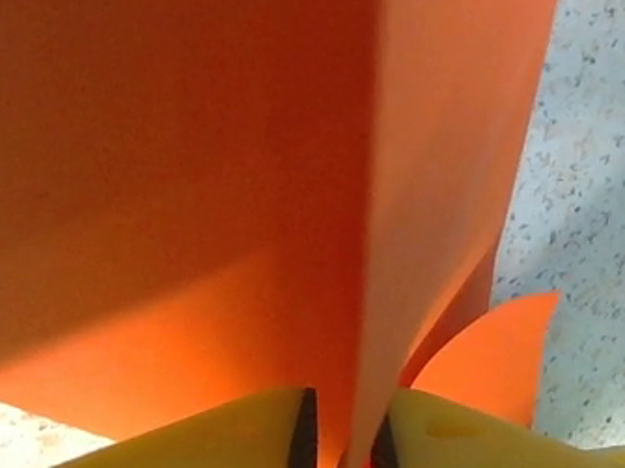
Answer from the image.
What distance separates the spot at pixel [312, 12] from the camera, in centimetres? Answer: approx. 9 cm
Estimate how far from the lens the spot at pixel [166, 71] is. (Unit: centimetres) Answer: approx. 9 cm
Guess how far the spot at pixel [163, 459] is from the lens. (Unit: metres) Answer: approx. 0.07 m
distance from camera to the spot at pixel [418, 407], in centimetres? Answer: approx. 8 cm
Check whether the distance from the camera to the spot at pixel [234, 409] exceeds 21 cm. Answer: no
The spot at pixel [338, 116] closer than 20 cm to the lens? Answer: yes
